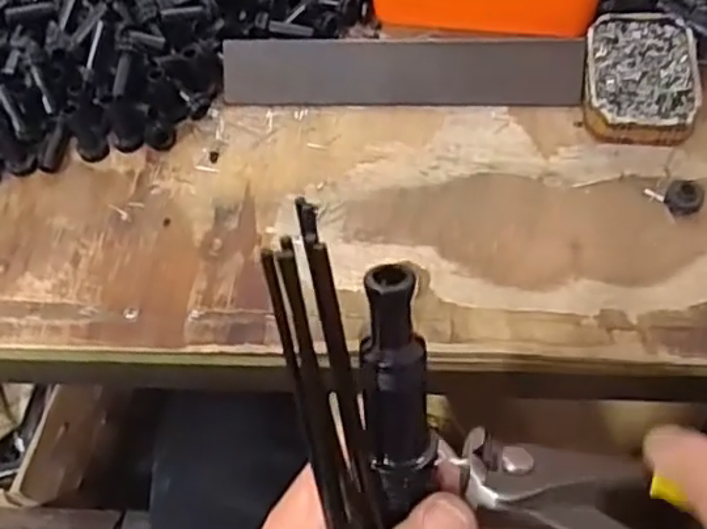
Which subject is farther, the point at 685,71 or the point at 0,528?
the point at 0,528

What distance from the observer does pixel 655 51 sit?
441 mm

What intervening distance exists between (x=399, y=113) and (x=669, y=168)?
0.157 meters

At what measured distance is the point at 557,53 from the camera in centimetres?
44.9

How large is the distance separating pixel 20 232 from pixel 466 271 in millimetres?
255

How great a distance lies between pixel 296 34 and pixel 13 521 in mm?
738

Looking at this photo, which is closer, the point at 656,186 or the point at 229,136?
the point at 656,186

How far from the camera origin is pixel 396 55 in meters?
0.454

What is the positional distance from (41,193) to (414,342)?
12.67 inches

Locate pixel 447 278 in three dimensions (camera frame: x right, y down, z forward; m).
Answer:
(0.050, 0.007, 0.397)

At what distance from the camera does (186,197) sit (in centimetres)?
43.7

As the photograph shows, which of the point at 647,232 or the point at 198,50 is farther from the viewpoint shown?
the point at 198,50

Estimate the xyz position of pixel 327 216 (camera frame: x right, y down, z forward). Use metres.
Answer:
(-0.014, -0.027, 0.422)

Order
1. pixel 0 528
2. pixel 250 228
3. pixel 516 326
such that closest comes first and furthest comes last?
1. pixel 516 326
2. pixel 250 228
3. pixel 0 528

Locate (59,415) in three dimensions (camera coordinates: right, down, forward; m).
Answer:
(-0.365, 0.188, 0.929)

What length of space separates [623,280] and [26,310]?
1.044 feet

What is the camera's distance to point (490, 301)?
0.387m

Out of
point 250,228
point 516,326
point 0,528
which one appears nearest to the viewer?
point 516,326

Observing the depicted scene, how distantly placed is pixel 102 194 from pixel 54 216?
0.030m

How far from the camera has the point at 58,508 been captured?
92.8 cm

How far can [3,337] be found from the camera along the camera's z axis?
0.398m

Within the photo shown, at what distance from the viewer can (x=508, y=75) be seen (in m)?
0.457

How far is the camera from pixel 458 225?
41.1 cm
